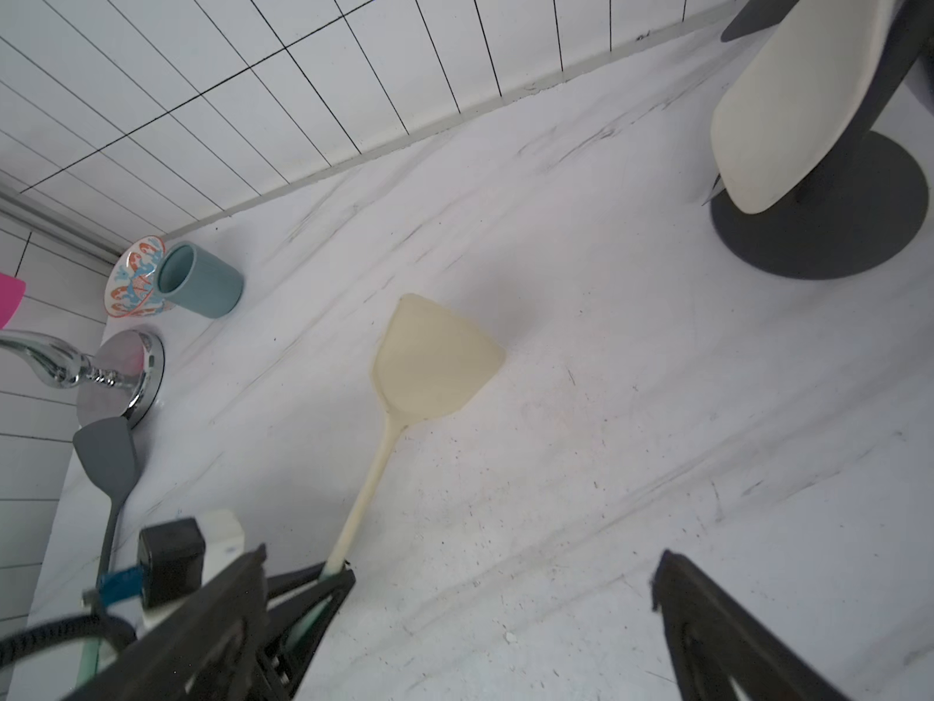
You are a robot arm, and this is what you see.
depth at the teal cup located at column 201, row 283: 48.6 cm
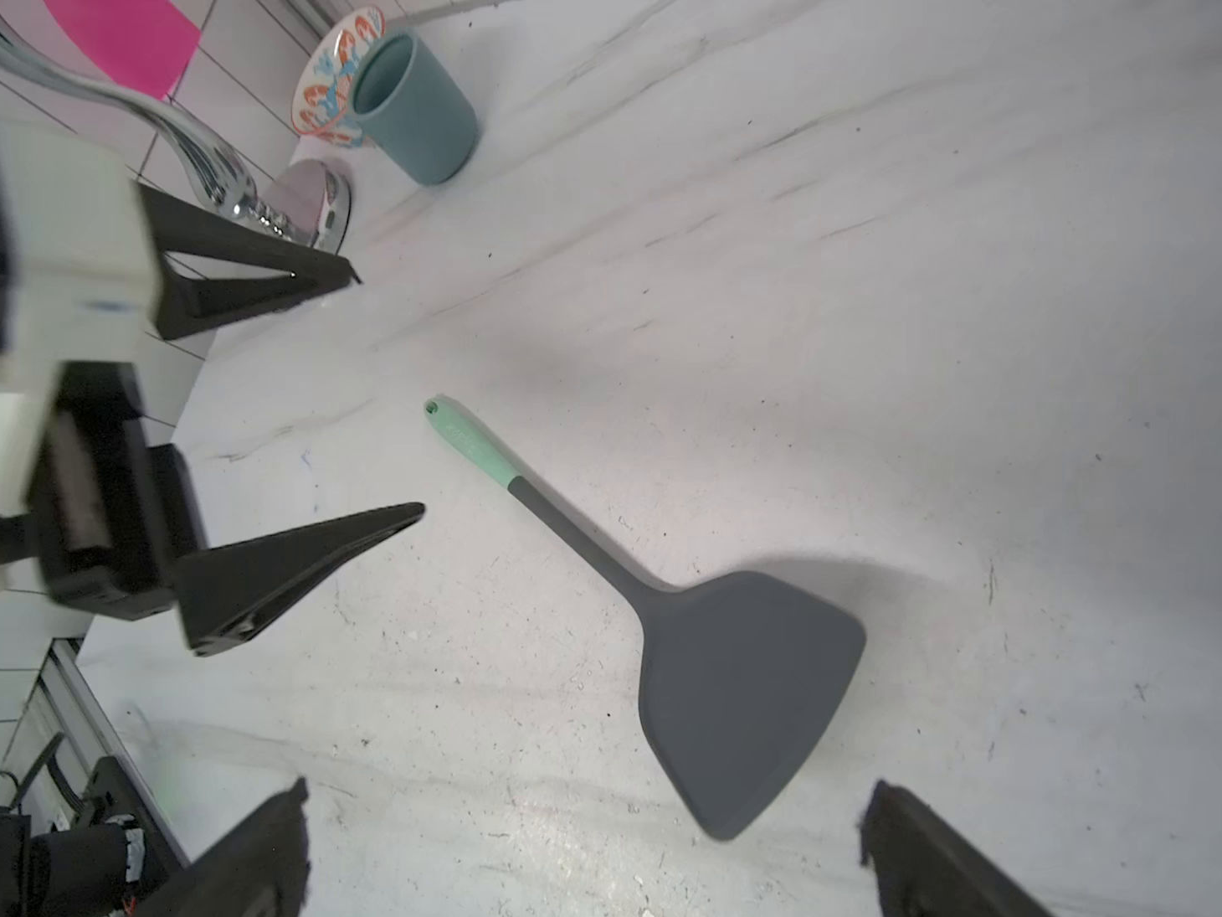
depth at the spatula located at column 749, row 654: 25.0 cm
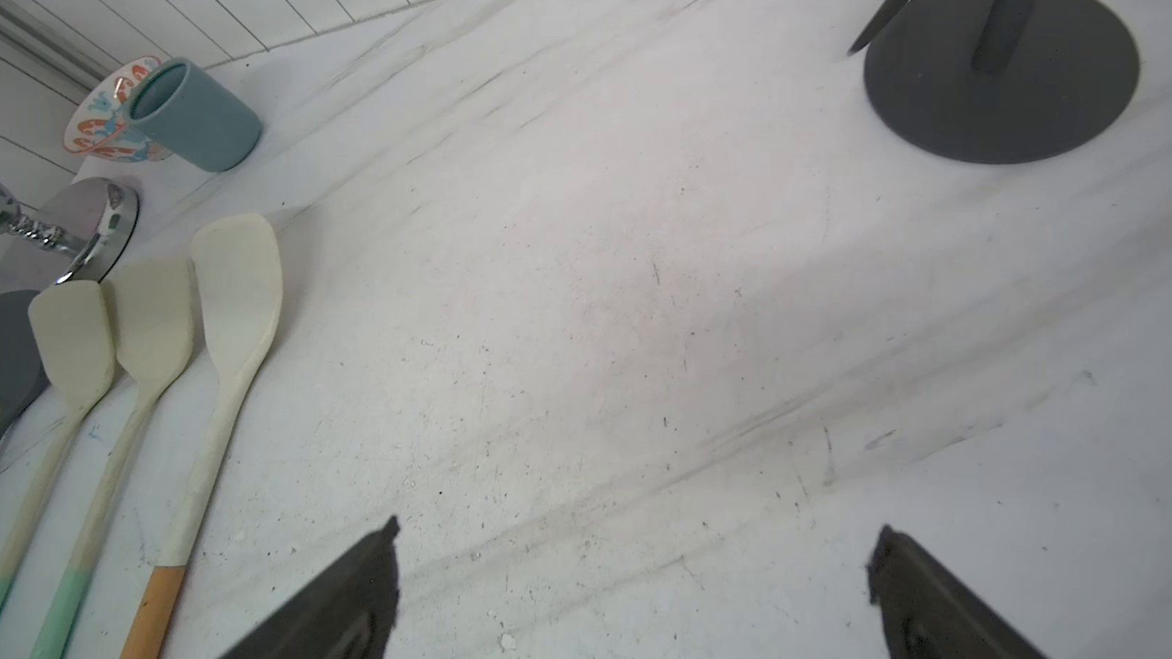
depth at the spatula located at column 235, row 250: 36.2 cm
